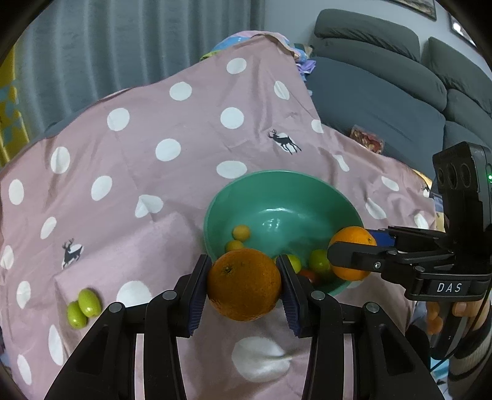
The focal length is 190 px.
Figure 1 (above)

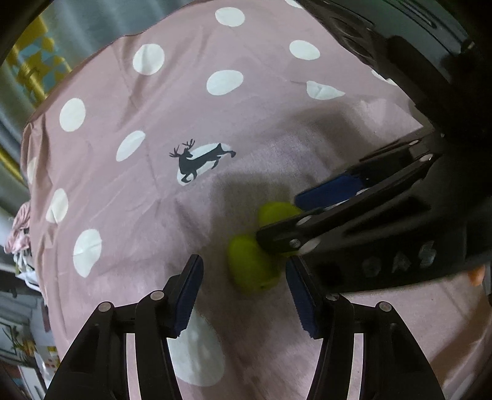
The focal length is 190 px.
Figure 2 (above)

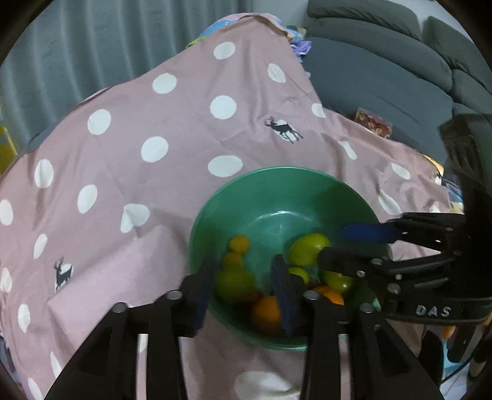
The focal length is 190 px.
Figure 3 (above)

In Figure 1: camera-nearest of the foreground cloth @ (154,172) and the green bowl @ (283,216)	The green bowl.
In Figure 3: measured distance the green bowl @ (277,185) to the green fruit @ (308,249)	9.6 centimeters.
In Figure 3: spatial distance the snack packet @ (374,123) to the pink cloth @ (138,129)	64.3 centimeters.
